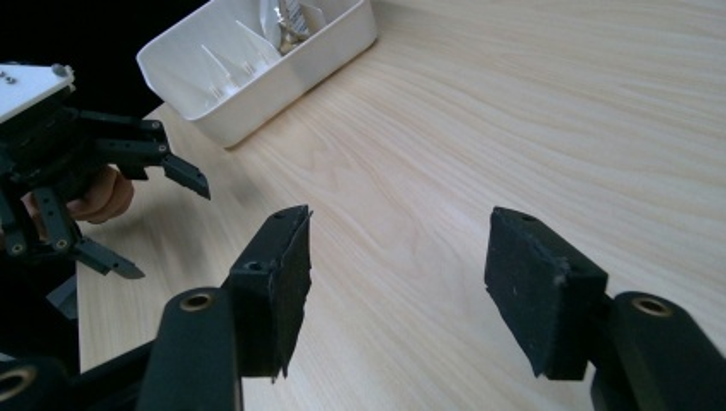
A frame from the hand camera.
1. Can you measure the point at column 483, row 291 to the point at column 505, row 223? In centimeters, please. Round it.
12 cm
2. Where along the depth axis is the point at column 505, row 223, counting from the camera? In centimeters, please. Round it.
9 cm
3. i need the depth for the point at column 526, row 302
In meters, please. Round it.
0.08 m
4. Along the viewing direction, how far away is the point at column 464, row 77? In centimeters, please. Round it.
32 cm
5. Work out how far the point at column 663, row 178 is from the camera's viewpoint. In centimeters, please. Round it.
20 cm
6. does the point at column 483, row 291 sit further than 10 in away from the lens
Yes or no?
no
